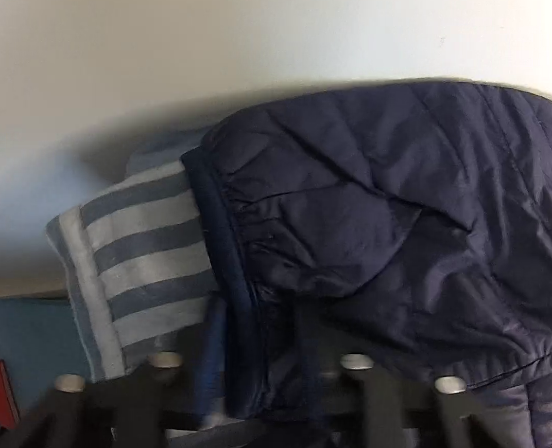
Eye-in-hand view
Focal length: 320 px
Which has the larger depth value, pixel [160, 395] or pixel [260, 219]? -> Pixel [260, 219] is more distant.
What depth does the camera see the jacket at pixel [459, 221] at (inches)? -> Roughly 6.1 in.
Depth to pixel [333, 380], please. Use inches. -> 2.9 in.
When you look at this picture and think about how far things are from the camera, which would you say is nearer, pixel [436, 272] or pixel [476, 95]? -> Pixel [436, 272] is nearer the lens.
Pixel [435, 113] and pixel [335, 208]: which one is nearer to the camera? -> Closer: pixel [335, 208]
